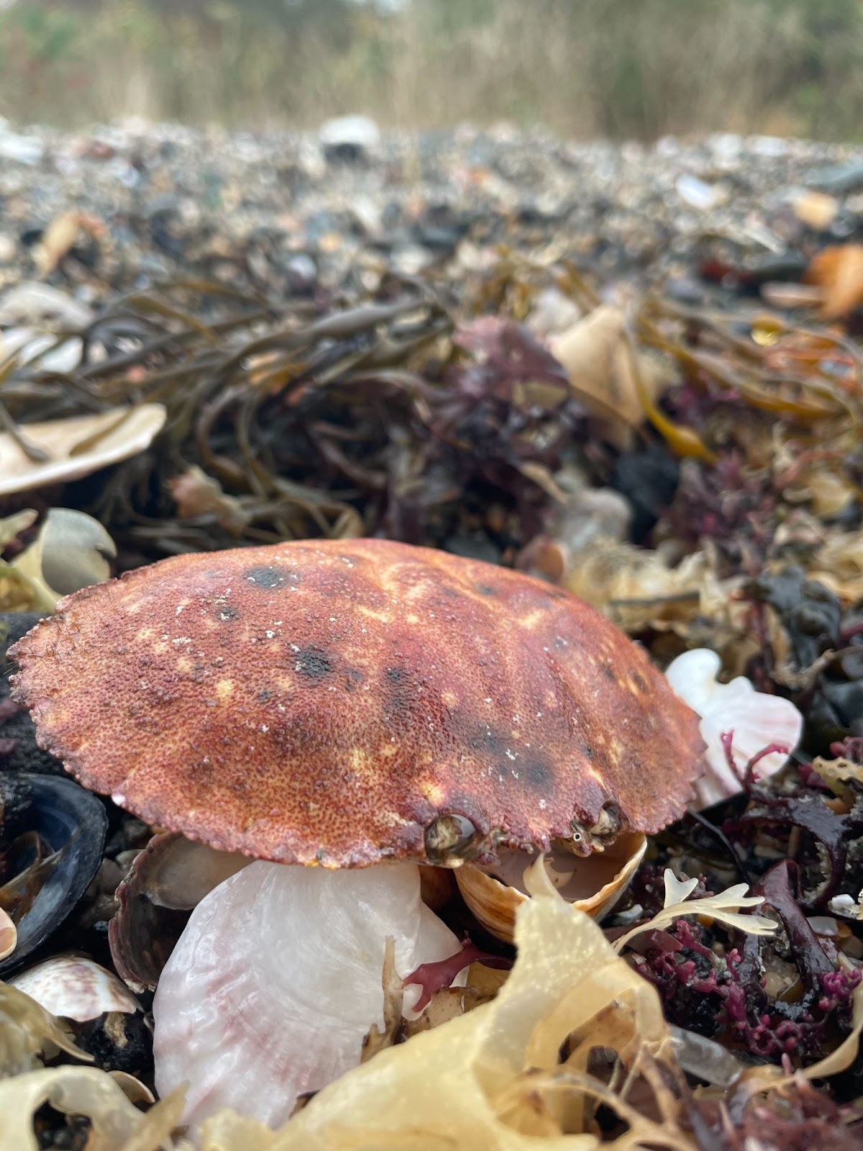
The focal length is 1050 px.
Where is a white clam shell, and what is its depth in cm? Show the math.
Pixel: (285, 982)
Edges: (158, 1088), (418, 869)
Apparent span = √((418 - 158)² + (1088 - 869)²) = 340 px
Actual span ≈ 4.4 cm
Distance from the camera = focal length × actual span / apparent span = 1050 × 4.4 / 340 = 13.6 cm
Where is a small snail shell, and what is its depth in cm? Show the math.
Pixel: (564, 874)
Edges: (465, 899), (640, 862)
Apparent span = √((640 - 465)² + (899 - 862)²) = 179 px
Actual span ≈ 2.6 cm
Distance from the camera = focal length × actual span / apparent span = 1050 × 2.6 / 179 = 15.3 cm
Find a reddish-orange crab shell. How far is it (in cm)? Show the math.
Pixel: (357, 707)
Edges: (17, 678), (696, 736)
Apparent span = √((696 - 17)² + (736 - 678)²) = 681 px
Actual span ≈ 8.9 cm
Distance from the camera = focal length × actual span / apparent span = 1050 × 8.9 / 681 = 13.7 cm
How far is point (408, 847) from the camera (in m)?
0.124
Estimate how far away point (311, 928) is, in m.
0.138
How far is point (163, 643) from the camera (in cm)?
13.7
